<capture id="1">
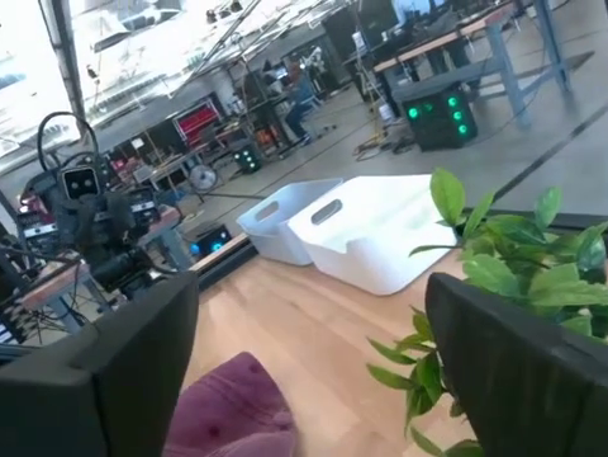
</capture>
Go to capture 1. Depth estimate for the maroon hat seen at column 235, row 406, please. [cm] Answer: 36 cm
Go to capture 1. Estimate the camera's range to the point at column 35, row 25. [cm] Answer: 327 cm
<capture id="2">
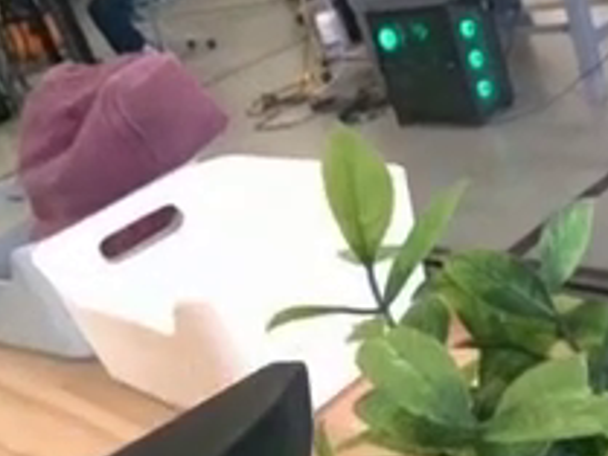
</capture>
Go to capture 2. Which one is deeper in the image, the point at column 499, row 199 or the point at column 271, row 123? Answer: the point at column 271, row 123
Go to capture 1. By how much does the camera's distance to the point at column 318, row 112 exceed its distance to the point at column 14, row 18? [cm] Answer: 148 cm
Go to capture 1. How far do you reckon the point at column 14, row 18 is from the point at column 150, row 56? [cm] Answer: 128 cm
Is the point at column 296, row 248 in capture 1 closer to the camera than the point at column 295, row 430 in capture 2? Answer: no
